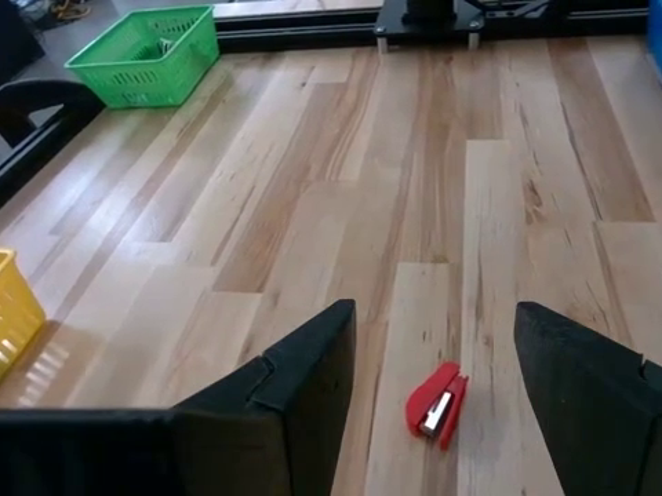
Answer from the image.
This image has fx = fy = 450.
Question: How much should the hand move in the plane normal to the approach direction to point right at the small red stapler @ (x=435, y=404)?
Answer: 0.8 cm to the right; 9.2 cm down.

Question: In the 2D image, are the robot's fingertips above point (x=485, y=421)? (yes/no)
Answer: Yes.

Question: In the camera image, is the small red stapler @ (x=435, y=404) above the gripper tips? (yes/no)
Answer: No.

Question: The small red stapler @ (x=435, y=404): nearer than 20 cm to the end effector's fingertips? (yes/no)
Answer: Yes.

